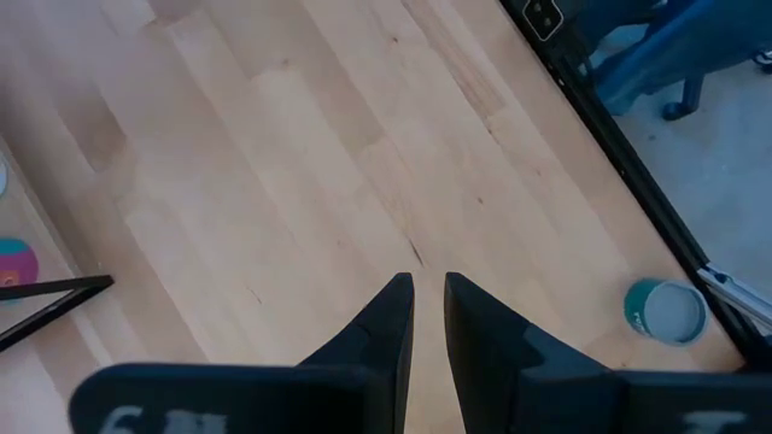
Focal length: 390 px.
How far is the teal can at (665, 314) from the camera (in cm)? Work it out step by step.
Physical span ~ 6.0 cm
Opposite edges: (657, 339), (676, 282)
Span in the image = sqrt((676 - 657)**2 + (339 - 282)**2) = 60 px
Depth = focal length * physical span / span in the image = 390 * 6.0 / 60 = 39.0 cm
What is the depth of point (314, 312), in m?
0.404
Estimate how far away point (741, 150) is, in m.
1.294
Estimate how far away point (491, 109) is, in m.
0.427
